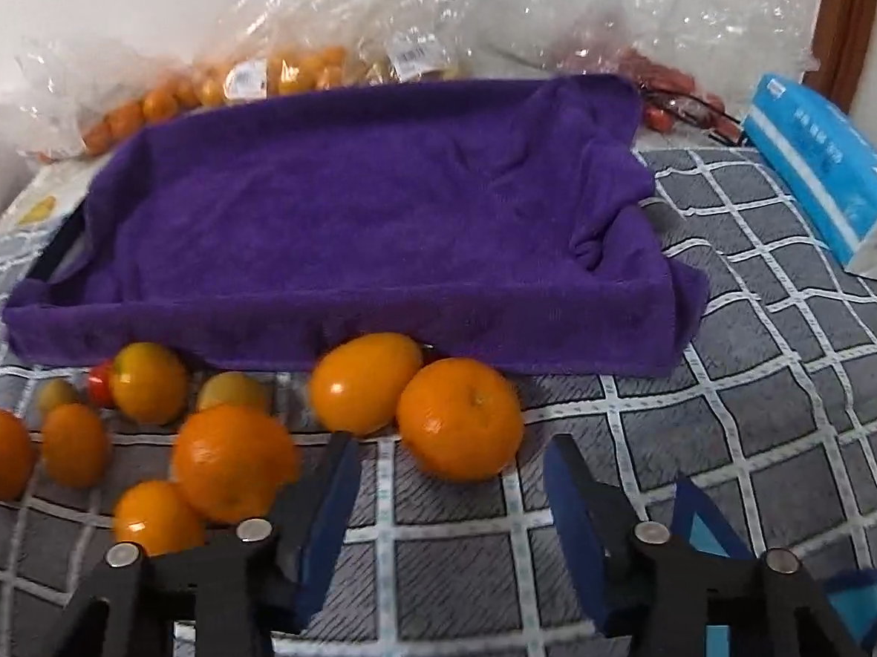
Do you know how wide the bigger orange at <460, 419> is?
3.9 cm.
Determine whether the red tomato at <101, 376> or the purple towel at <472, 218> is closer to the camera.
The red tomato.
